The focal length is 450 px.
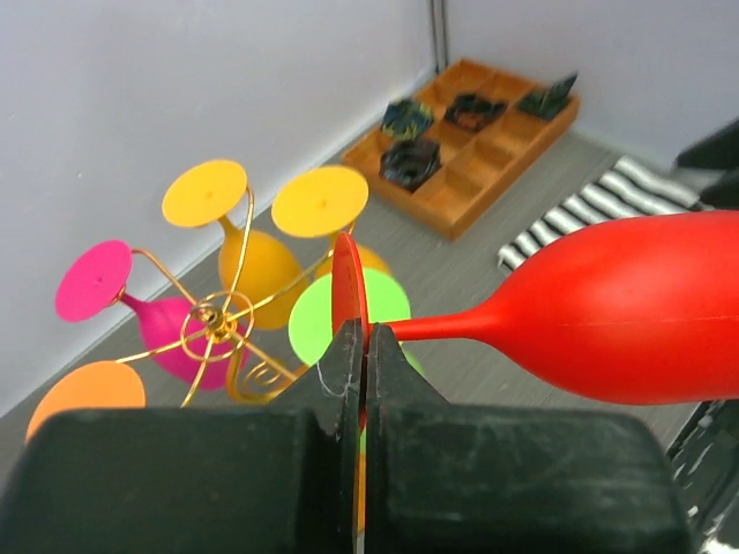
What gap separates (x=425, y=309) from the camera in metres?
0.66

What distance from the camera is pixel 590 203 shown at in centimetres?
69.7

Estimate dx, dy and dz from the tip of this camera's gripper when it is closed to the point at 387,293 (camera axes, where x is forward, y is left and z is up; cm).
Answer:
(13.1, -1.3, 0.8)

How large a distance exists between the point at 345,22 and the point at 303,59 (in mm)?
106

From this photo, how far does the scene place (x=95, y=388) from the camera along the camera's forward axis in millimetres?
285

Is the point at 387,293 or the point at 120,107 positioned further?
the point at 120,107

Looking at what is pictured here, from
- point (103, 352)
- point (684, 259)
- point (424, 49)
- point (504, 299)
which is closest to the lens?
point (684, 259)

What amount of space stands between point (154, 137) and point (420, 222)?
1.402 ft

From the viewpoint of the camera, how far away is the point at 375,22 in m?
0.83

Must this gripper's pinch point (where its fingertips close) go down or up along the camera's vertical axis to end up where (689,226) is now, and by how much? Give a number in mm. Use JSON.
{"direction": "up", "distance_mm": 35}

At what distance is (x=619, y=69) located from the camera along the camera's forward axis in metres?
0.72

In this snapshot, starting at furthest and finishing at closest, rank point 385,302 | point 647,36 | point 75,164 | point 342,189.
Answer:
1. point 647,36
2. point 75,164
3. point 342,189
4. point 385,302

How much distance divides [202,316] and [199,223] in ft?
0.27

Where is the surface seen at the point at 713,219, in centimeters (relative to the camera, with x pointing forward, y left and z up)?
(15.4, -11.8, 2.1)

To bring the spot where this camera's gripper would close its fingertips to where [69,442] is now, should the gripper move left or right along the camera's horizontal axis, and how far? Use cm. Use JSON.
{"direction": "left", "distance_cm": 2.0}

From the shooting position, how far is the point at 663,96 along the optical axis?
69.5cm

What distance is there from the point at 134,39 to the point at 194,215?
1.235 feet

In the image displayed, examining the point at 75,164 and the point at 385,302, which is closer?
the point at 385,302

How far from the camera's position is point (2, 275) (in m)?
0.61

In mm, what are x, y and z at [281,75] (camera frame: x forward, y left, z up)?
(751, 148, 340)

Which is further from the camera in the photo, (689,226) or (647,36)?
(647,36)

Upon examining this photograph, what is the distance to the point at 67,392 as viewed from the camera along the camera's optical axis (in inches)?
11.26

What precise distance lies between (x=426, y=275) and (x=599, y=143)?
15.38 inches

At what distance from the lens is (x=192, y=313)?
312 millimetres

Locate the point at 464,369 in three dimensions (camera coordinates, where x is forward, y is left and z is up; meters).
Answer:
(0.600, -0.126, -0.120)

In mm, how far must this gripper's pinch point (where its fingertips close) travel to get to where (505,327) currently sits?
54

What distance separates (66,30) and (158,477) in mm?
678
